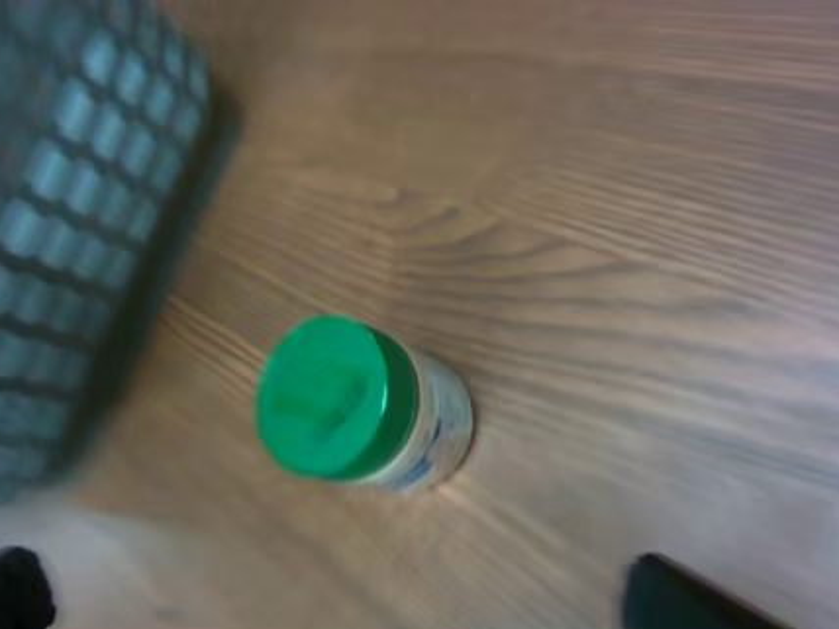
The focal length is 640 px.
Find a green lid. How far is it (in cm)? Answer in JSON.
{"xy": [338, 385], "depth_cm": 25.0}
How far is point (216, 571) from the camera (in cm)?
37.1
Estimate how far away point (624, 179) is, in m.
0.290
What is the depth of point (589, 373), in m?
0.278
